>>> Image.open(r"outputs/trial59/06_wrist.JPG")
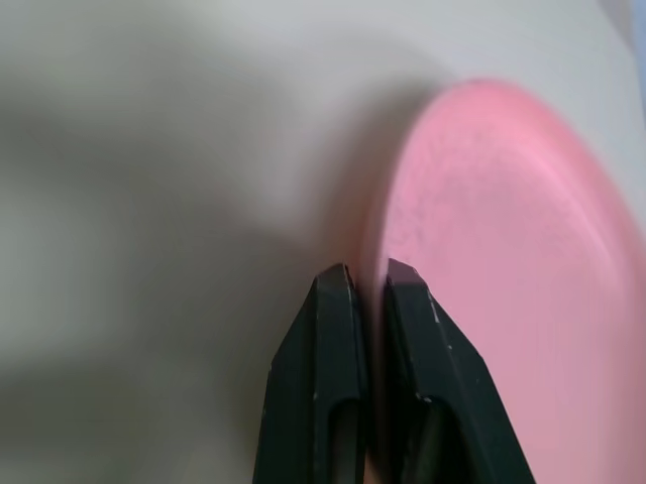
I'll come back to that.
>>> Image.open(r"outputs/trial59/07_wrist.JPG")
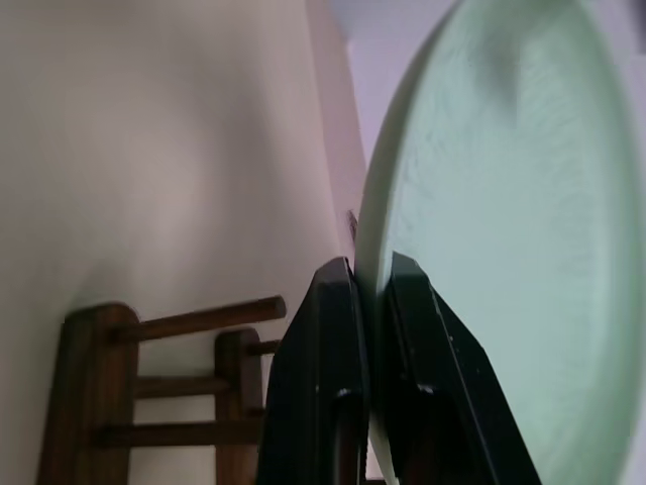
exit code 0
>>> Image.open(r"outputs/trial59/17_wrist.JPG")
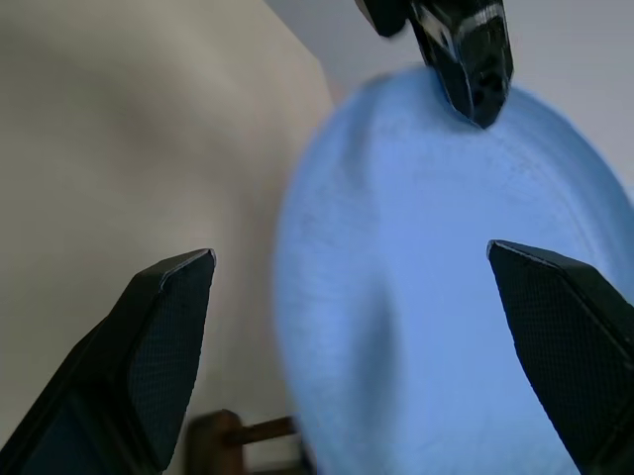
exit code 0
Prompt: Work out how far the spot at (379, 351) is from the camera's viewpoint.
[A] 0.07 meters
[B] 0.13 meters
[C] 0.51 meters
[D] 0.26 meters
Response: B

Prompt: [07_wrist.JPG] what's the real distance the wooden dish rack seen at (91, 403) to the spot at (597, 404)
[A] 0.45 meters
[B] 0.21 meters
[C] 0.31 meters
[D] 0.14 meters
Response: B

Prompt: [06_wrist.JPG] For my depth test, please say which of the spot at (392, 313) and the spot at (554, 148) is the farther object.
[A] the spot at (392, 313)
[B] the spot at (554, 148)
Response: B

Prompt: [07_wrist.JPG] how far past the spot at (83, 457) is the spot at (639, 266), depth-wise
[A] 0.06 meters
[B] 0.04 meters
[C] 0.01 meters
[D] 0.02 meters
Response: B

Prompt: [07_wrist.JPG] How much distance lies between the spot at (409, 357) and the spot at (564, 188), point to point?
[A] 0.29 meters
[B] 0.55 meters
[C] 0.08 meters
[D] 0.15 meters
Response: D

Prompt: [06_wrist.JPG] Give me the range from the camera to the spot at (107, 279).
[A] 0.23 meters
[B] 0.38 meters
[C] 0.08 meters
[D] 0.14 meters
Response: C

